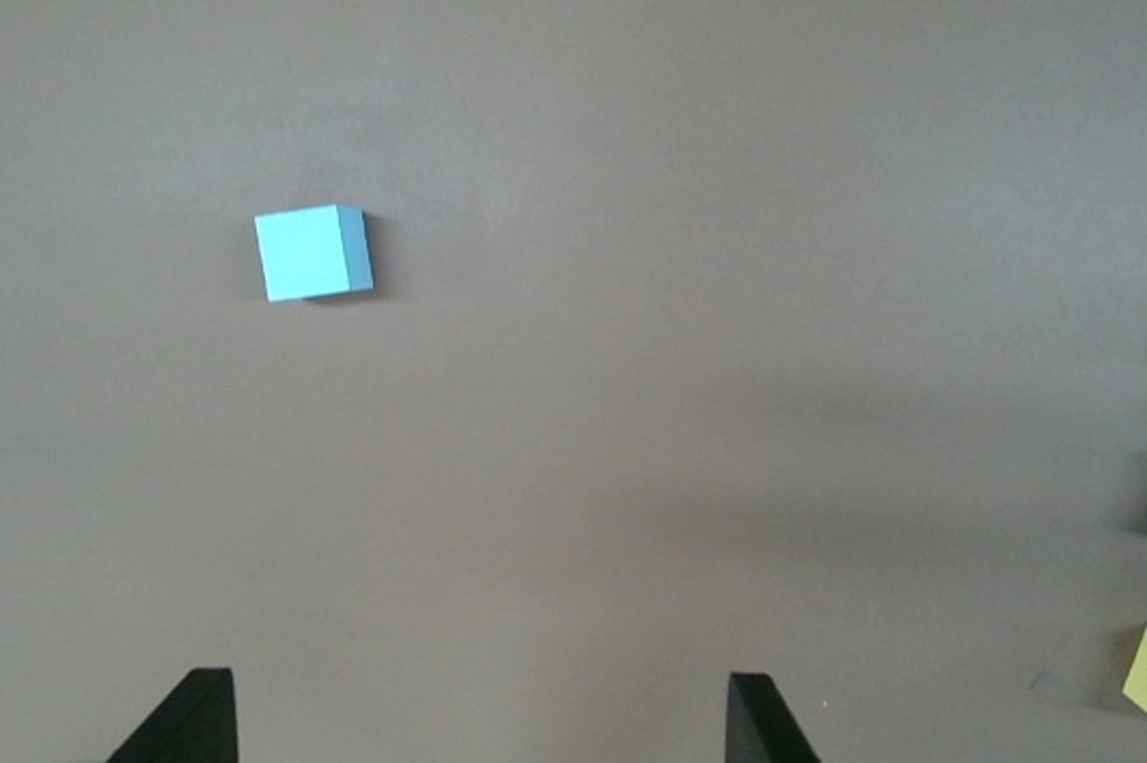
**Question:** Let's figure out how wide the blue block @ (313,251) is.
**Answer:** Roughly 7.3 centimetres.

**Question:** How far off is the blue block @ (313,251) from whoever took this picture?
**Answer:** Roughly 57.9 centimetres.

